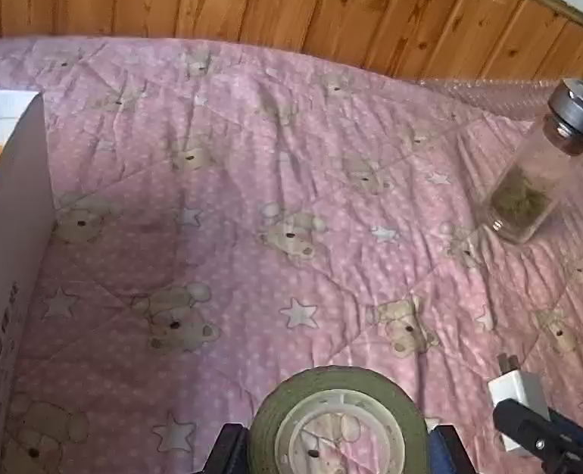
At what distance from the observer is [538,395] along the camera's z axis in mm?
232

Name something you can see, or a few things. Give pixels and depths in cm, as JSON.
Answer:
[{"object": "tape roll", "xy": [338, 458], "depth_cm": 27.1}, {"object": "pink quilt", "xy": [205, 207], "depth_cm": 39.9}]

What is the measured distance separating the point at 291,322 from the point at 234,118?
0.863 feet

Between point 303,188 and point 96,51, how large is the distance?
360 mm

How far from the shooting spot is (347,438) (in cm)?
28.3

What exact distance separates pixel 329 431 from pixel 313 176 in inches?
10.21

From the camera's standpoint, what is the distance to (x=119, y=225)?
36.6 centimetres

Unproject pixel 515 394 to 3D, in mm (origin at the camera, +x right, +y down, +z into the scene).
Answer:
(123, 84, 225)

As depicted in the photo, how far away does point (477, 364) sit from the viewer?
13.71 inches

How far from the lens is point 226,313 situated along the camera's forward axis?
331 mm

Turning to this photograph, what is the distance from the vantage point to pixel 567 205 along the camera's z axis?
573mm

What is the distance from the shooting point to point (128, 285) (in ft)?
1.075

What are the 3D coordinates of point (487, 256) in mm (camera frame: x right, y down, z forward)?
(197, 15, 444)

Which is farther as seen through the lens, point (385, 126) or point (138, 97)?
point (385, 126)

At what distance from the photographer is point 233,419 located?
27.6 centimetres

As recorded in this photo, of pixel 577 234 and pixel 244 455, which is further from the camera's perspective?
pixel 577 234

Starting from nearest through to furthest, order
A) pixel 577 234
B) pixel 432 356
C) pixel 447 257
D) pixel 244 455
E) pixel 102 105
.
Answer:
pixel 244 455 → pixel 432 356 → pixel 447 257 → pixel 102 105 → pixel 577 234

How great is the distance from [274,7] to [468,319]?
0.481 meters
